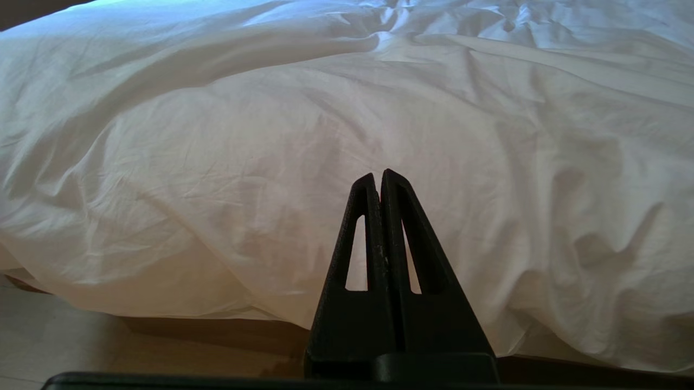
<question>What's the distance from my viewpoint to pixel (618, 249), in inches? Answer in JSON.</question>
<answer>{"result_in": 13.6}</answer>
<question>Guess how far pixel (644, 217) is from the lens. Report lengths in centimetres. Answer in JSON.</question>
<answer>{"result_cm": 34.5}</answer>
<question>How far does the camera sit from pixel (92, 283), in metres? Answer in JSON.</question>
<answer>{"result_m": 0.369}</answer>
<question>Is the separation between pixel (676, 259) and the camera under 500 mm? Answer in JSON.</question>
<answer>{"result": true}</answer>
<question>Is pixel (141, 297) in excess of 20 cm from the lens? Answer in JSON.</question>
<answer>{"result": true}</answer>
